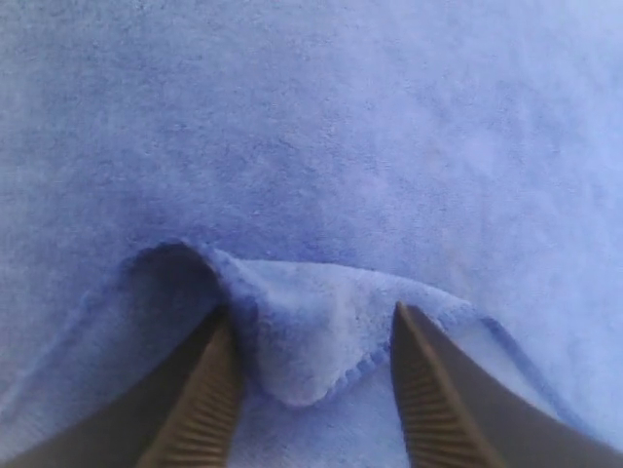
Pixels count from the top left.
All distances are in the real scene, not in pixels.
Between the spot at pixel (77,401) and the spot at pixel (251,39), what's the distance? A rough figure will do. roughly 10 centimetres
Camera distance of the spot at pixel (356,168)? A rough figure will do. roughly 15 centimetres
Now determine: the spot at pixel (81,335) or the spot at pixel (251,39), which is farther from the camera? the spot at pixel (251,39)
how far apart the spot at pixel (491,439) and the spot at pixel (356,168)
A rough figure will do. roughly 10 centimetres
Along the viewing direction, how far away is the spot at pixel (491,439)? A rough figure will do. roughly 7 centimetres
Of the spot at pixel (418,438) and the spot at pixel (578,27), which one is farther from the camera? the spot at pixel (578,27)
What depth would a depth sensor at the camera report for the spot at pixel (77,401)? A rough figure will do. roughly 11 centimetres
